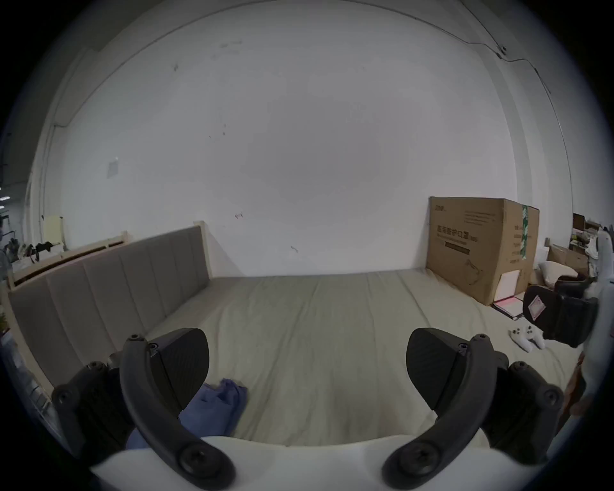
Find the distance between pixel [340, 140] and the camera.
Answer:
96.2 cm
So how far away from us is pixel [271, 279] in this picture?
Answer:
107.2 cm
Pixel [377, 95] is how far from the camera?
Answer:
87.3 cm
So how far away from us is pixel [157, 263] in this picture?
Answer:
61.5 cm
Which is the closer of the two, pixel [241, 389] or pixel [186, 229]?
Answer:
pixel [241, 389]
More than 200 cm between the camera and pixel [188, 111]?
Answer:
no
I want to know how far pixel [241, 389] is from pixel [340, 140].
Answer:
122.5 cm
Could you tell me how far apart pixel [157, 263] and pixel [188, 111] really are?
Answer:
109.6 cm
